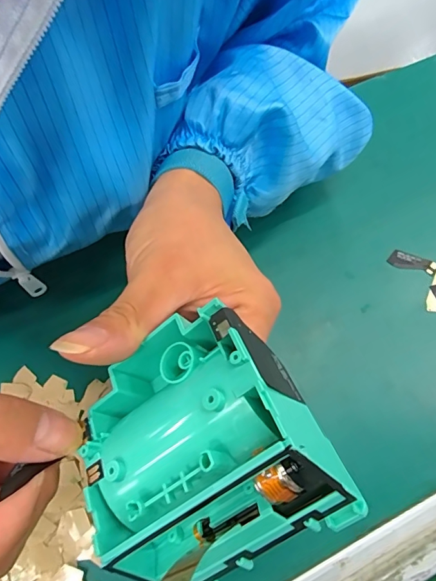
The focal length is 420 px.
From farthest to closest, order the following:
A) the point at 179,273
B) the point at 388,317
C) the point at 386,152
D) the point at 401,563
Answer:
the point at 386,152 > the point at 388,317 > the point at 401,563 > the point at 179,273

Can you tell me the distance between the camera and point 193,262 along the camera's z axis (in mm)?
176

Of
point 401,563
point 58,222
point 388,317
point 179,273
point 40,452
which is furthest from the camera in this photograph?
point 388,317

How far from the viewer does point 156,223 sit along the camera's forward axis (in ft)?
0.60

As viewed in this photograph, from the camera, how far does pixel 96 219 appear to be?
21.8cm

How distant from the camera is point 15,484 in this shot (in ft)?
0.45

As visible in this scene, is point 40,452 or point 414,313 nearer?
point 40,452

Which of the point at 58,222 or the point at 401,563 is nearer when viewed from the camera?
the point at 58,222

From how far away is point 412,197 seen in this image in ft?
1.11

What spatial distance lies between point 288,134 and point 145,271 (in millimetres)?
121

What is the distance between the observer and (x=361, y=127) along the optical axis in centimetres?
27.4

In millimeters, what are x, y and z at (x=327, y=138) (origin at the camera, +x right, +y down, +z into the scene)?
(66, -92, 260)

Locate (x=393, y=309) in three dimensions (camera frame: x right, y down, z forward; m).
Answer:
(0.128, 0.014, 0.306)

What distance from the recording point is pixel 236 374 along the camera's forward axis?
0.13 meters

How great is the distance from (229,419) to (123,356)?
0.05m

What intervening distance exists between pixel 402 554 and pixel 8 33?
32.6 centimetres

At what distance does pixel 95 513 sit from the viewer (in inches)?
5.33

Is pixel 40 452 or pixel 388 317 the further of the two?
pixel 388 317

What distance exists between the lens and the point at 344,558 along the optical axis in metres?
0.25

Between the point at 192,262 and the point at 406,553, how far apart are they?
0.757 ft

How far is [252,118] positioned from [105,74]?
2.99 inches

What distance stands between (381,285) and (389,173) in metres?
0.10

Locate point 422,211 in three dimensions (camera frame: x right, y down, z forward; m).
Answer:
(0.162, -0.062, 0.335)
